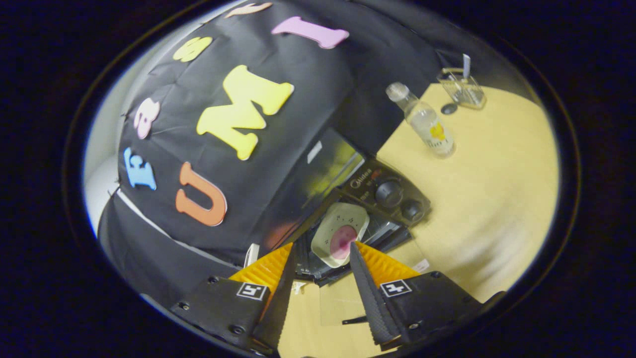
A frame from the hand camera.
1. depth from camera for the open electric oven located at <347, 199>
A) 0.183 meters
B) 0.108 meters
A) 0.183 meters
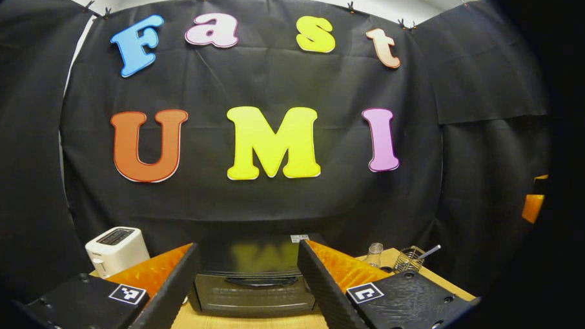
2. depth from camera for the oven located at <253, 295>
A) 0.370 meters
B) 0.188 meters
A) 0.370 meters
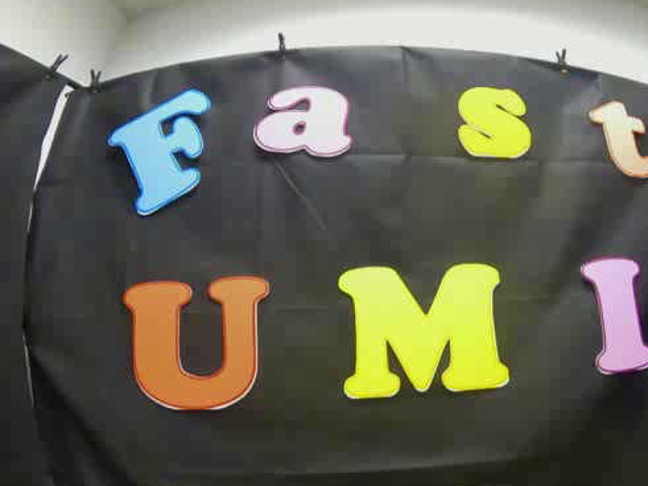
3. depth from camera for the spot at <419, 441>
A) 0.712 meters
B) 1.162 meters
A) 0.712 meters
